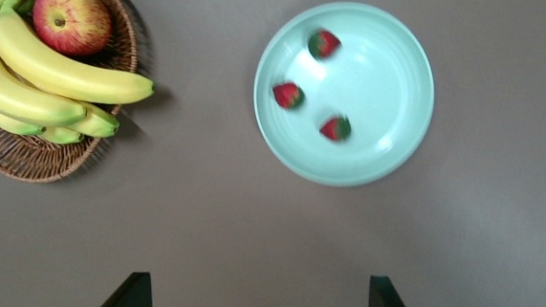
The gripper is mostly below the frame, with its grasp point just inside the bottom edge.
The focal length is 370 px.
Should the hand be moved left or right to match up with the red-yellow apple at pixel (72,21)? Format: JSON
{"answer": "left"}
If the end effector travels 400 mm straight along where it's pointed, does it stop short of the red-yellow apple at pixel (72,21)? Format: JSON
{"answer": false}
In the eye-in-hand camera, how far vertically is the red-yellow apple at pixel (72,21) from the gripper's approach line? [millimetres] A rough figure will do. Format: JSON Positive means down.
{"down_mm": -183}
